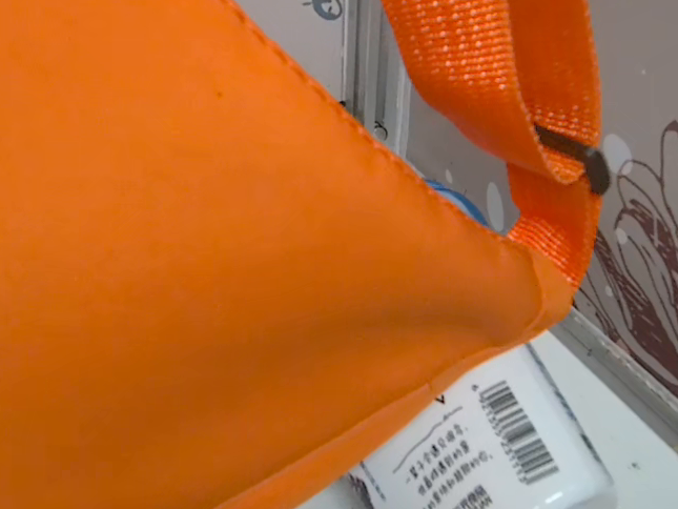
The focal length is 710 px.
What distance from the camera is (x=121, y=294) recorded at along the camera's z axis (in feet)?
0.388

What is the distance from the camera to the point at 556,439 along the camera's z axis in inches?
7.54

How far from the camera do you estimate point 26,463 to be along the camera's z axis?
13.0 centimetres

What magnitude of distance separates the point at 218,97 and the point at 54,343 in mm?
48

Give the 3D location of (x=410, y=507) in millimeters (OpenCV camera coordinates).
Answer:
(20, 68, 204)

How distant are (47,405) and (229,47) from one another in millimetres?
67

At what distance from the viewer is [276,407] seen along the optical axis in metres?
0.154

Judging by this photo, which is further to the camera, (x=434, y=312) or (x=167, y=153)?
(x=434, y=312)

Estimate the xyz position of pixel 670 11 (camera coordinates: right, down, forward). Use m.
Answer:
(0.136, -0.093, 0.299)

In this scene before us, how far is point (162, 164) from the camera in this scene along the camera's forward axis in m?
0.111

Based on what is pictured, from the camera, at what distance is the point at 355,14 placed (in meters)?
0.524

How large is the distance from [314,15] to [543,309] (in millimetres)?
393

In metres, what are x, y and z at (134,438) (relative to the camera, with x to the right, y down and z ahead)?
(-0.041, 0.034, 0.138)

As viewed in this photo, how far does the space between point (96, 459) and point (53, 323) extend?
34 millimetres

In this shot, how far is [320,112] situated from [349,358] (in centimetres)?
5.7

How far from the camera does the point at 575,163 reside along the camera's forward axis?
0.550 ft

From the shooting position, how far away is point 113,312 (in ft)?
0.392

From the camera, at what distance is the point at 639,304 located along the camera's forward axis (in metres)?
0.365

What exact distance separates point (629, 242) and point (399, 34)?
9.90 inches
